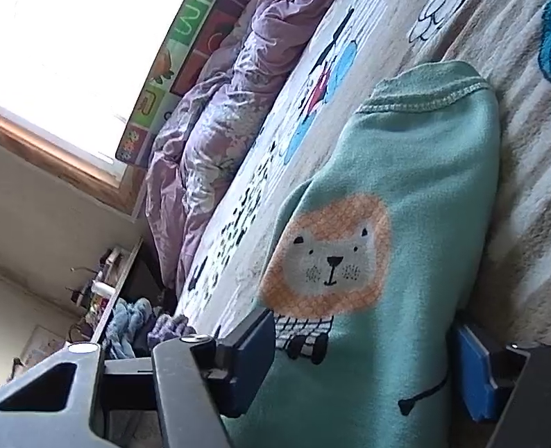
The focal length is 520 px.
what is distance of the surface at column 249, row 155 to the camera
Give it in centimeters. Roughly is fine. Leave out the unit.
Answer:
135
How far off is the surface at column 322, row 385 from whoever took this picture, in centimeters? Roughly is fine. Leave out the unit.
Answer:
14
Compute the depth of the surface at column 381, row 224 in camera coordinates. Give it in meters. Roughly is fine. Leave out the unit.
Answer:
0.16
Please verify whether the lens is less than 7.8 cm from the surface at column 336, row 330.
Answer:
no
